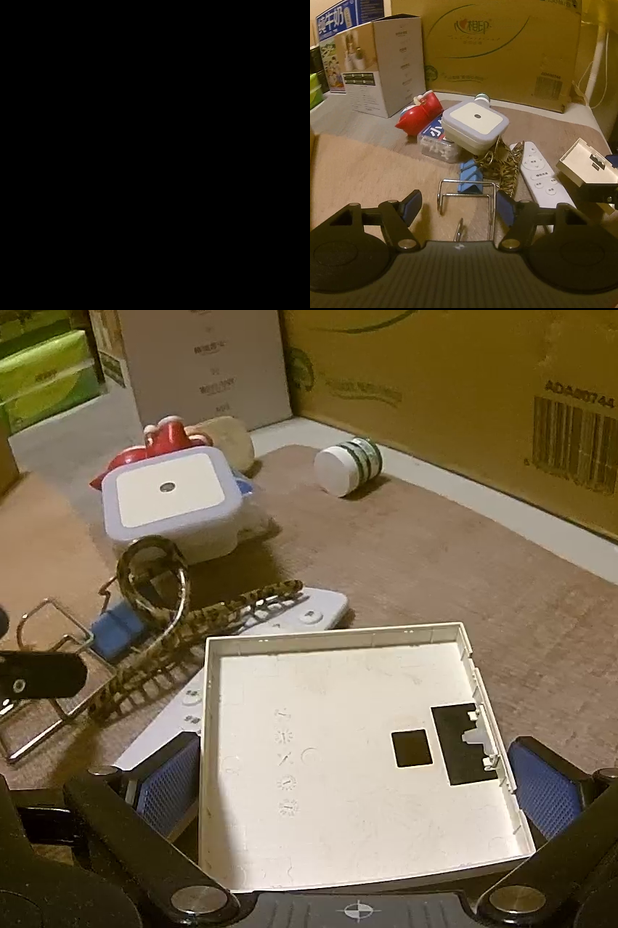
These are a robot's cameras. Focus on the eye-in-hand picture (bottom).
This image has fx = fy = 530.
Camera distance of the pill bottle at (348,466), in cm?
31.1 centimetres
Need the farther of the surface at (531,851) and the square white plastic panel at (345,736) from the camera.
The square white plastic panel at (345,736)
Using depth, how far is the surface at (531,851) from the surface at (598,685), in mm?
99 millimetres
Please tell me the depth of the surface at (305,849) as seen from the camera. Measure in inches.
4.9 inches
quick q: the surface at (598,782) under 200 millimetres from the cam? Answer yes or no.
Yes
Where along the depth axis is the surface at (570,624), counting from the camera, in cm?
21.7 centimetres
